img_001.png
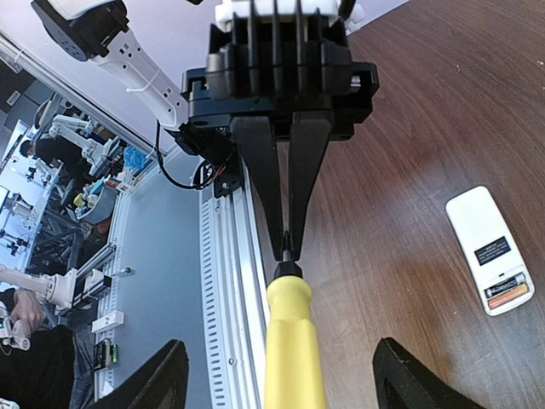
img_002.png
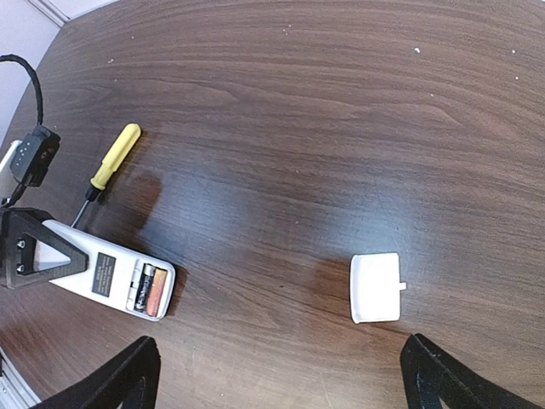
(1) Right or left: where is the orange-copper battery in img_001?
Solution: Right.
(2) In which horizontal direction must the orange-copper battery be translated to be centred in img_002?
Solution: Right.
